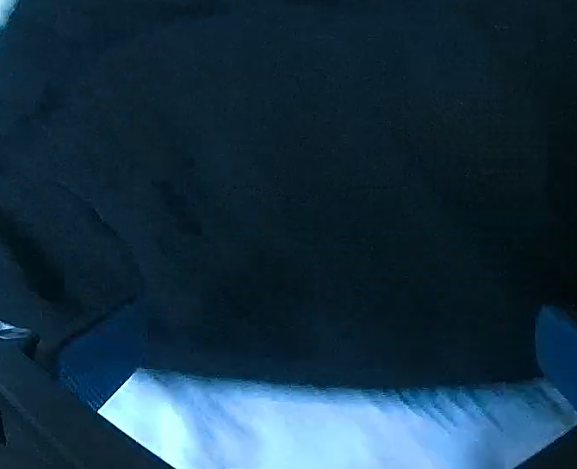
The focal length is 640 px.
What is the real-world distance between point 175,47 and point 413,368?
177mm

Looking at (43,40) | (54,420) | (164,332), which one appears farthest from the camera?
(43,40)

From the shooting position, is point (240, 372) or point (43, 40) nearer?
point (240, 372)

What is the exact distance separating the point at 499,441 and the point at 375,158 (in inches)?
4.15

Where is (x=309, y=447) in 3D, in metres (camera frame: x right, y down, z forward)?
(0.005, 0.059, 0.171)

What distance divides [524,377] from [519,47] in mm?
139

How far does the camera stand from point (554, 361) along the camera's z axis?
12.8 centimetres

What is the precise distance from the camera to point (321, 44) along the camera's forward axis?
0.260m

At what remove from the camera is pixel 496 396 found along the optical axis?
0.171m

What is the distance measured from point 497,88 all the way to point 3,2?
27.8 centimetres

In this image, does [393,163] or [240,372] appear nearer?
[240,372]

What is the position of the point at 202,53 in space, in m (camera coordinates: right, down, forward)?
(-0.038, -0.078, 0.269)

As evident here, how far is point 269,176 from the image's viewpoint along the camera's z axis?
22.5 centimetres

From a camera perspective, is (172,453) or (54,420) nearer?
(54,420)

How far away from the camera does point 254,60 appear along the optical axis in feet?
0.856

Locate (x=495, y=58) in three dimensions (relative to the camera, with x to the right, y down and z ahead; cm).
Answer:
(8.2, -7.0, 24.0)

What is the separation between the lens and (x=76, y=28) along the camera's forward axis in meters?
0.293

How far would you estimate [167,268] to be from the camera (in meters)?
0.208

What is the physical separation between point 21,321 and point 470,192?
0.514 feet

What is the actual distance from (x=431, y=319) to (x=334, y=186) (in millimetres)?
59

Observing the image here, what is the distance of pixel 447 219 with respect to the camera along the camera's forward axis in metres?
0.203

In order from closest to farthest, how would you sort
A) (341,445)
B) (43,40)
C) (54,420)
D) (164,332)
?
(54,420), (341,445), (164,332), (43,40)

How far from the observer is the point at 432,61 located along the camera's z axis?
0.799ft
